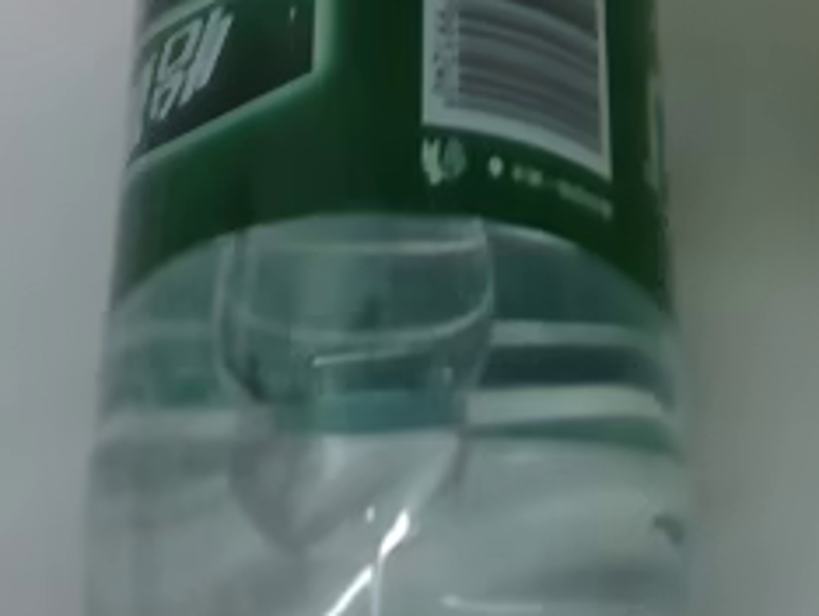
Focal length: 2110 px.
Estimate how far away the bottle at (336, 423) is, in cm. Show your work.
Actual size ~ 5.7 cm
Endpoints: (99, 423), (677, 423)
Apparent size = 677 - 99 = 578 px
Distance from the camera = focal length * actual size / apparent size = 2110 * 5.7 / 578 = 20.8 cm
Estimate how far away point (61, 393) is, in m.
0.261
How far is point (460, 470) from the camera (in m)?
0.191
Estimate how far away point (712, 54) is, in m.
0.280
